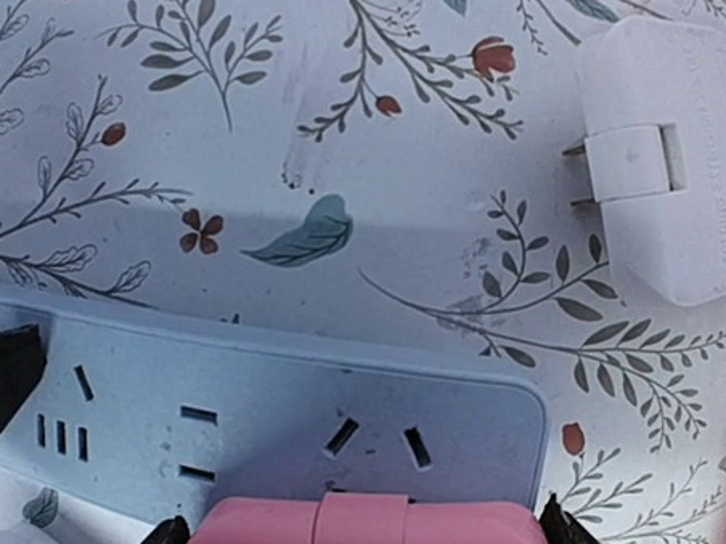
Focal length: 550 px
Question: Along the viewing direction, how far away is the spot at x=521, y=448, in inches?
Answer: ~3.5 inches

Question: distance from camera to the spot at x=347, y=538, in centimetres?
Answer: ~7.7 centimetres

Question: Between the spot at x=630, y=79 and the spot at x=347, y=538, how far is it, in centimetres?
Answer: ~10.2 centimetres

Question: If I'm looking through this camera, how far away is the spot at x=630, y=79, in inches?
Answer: ~3.9 inches

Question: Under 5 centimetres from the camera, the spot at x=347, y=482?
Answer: no

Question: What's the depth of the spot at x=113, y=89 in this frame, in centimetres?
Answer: ~13.7 centimetres

